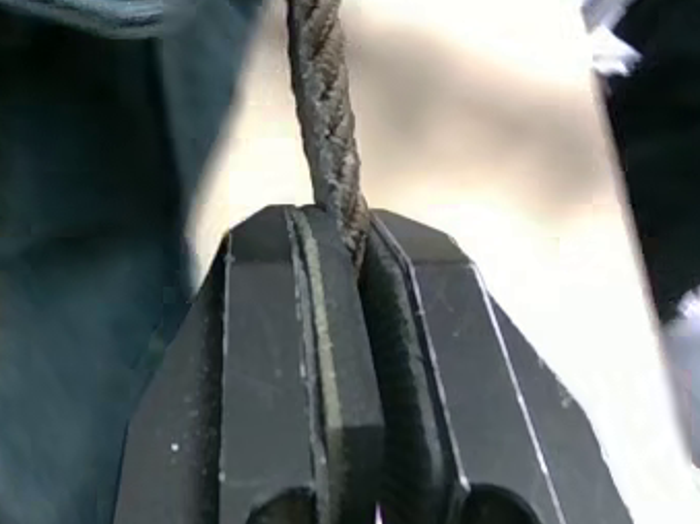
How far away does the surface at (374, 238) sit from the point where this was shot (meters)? 0.083 m.
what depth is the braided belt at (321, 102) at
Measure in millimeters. 87 mm.
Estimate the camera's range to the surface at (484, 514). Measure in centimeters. 6.1 cm.
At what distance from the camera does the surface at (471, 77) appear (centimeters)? 25.3 cm.
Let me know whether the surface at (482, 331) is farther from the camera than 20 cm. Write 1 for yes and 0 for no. 0
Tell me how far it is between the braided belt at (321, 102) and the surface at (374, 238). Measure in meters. 0.017 m.
